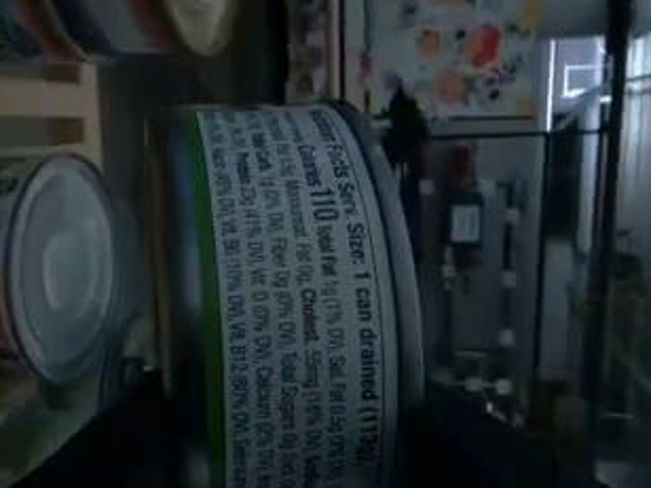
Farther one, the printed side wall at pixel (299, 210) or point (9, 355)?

Point (9, 355)

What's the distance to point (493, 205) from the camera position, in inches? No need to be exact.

172 inches

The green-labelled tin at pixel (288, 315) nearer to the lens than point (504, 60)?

Yes

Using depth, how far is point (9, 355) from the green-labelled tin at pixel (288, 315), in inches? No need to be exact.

6 inches

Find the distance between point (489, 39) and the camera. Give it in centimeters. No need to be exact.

385 centimeters

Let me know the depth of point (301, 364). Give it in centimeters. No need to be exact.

9 centimeters

